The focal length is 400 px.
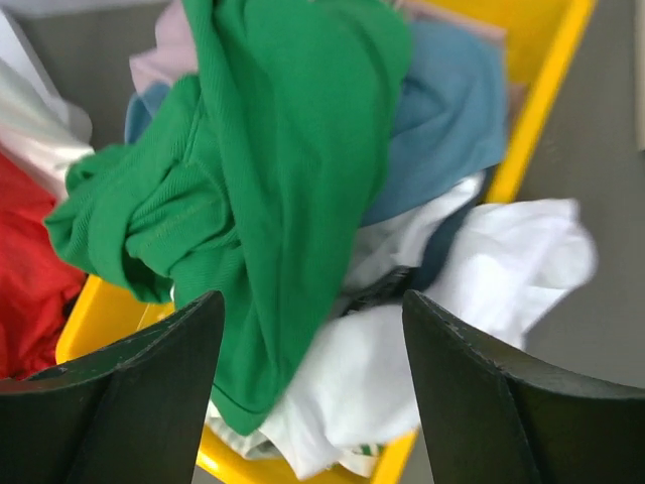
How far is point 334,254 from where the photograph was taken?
0.611 feet

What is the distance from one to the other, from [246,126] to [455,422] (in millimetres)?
148

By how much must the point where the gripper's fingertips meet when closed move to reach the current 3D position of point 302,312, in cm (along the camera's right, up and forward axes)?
(-0.6, -1.2, 4.1)

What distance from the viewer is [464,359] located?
8.6 centimetres

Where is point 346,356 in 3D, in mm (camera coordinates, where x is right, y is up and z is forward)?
(12, -54, 193)

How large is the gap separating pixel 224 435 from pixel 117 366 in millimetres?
203

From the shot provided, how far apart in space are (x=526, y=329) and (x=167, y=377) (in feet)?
0.804

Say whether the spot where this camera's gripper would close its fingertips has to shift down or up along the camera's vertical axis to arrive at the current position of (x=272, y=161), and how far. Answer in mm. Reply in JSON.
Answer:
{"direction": "up", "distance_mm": 59}

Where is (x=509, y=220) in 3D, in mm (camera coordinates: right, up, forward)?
(99, 13, 209)

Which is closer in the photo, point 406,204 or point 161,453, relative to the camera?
point 161,453

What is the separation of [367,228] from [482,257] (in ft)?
0.226

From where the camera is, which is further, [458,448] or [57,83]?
[57,83]

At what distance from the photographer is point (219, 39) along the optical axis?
193 millimetres

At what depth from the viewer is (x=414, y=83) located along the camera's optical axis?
256 mm

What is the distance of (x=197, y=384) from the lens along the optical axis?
0.375 feet

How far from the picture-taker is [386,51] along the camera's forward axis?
0.667ft

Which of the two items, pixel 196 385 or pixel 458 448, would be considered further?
pixel 196 385

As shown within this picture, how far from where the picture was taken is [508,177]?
9.01 inches

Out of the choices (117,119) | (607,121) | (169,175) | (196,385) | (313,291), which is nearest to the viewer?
(196,385)

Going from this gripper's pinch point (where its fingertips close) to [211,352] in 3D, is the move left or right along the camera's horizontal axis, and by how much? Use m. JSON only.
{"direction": "left", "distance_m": 0.033}

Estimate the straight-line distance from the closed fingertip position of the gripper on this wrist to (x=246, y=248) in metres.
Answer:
0.047

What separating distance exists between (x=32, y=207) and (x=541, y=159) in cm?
38.5

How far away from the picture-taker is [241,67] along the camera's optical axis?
19.1 centimetres

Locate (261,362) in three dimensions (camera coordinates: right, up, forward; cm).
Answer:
(-3.1, -5.9, 19.8)

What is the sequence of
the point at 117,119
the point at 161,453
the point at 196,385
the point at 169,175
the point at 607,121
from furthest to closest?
the point at 117,119
the point at 607,121
the point at 169,175
the point at 196,385
the point at 161,453

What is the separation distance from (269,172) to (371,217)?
78 millimetres

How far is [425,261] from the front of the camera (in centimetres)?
20.9
